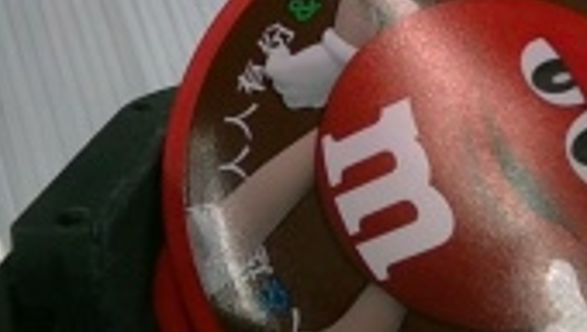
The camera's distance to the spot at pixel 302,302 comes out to 0.074 m.
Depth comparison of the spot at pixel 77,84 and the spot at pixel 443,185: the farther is the spot at pixel 77,84.
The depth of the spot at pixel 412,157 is 0.072 m.
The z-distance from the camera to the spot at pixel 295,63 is 0.078 m.
